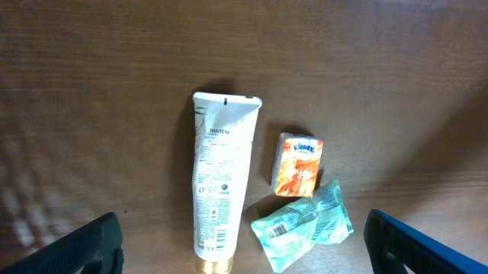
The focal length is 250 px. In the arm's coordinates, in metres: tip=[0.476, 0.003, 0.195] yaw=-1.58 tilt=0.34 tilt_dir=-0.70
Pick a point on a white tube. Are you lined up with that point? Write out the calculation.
White tube: pixel (226, 113)
Spot straight below the gripper: (207, 137)
Gap right in the image ≈ 0.020 m
Gap up in the image ≈ 0.025 m
Image right, in the arm's axes = (cos(yaw), sin(yaw)) = (cos(-1.58), sin(-1.58)) = (-0.009, -1.000)
Image up, in the arm's axes = (-sin(yaw), cos(yaw)) = (1.000, -0.009)
Move = gap right · image right + gap up · image up = 0.020 · (-0.009, -1.000) + 0.025 · (1.000, -0.009) = (0.025, -0.020) m
New position = tip + move = (0.476, 0.003) + (0.025, -0.020) = (0.501, -0.017) m
Length of the move = √(0.025² + (-0.020)²) = 0.032 m
Lined up (within 0.02 m)? 0.032 ≥ 0.02, so no
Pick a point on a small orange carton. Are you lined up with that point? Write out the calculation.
Small orange carton: pixel (299, 151)
Spot straight below the gripper: (207, 137)
Gap right in the image ≈ 0.107 m
Gap up in the image ≈ -0.022 m
Image right, in the arm's axes = (cos(yaw), sin(yaw)) = (cos(-1.58), sin(-1.58)) = (-0.009, -1.000)
Image up, in the arm's axes = (-sin(yaw), cos(yaw)) = (1.000, -0.009)
Move = gap right · image right + gap up · image up = 0.107 · (-0.009, -1.000) + (-0.022) · (1.000, -0.009) = (-0.023, -0.107) m
New position = tip + move = (0.476, 0.003) + (-0.023, -0.107) = (0.453, -0.104) m
Length of the move = √((-0.023)² + (-0.107)²) = 0.109 m
Lined up (within 0.02 m)? 0.109 ≥ 0.02, so no
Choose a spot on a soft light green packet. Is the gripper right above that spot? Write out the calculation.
Soft light green packet: pixel (310, 221)
Spot straight below the gripper: (207, 137)
Gap right in the image ≈ 0.127 m
Gap up in the image ≈ -0.112 m
Image right, in the arm's axes = (cos(yaw), sin(yaw)) = (cos(-1.58), sin(-1.58)) = (-0.009, -1.000)
Image up, in the arm's axes = (-sin(yaw), cos(yaw)) = (1.000, -0.009)
Move = gap right · image right + gap up · image up = 0.127 · (-0.009, -1.000) + (-0.112) · (1.000, -0.009) = (-0.113, -0.126) m
New position = tip + move = (0.476, 0.003) + (-0.113, -0.126) = (0.363, -0.123) m
Length of the move = √((-0.113)² + (-0.126)²) = 0.169 m
Lined up (within 0.02 m)? 0.169 ≥ 0.02, so no
